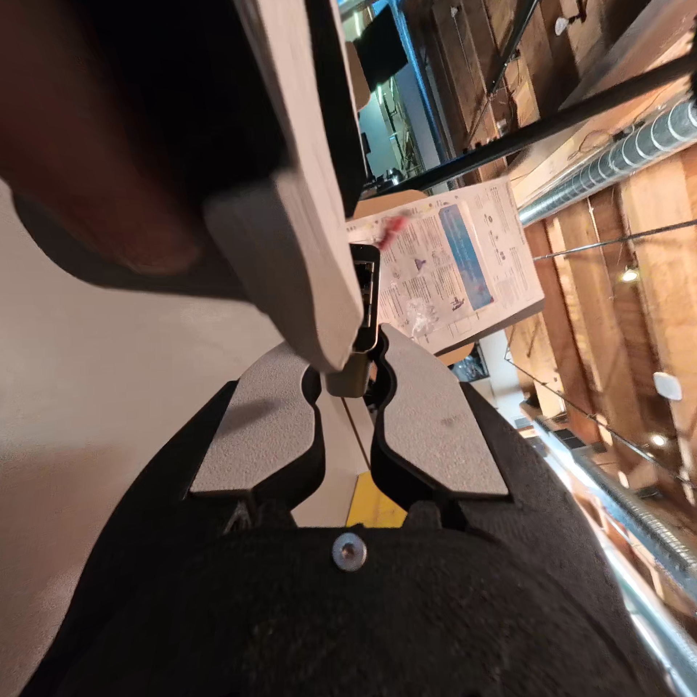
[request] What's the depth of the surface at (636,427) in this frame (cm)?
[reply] 408.7 centimetres
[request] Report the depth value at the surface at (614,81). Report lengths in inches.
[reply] 83.8 inches
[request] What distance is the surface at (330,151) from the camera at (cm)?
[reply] 11.0 centimetres
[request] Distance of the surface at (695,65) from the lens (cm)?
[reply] 71.2 centimetres
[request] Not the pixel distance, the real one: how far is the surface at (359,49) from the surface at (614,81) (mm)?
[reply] 1972 millimetres
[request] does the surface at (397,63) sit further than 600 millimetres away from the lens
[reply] yep
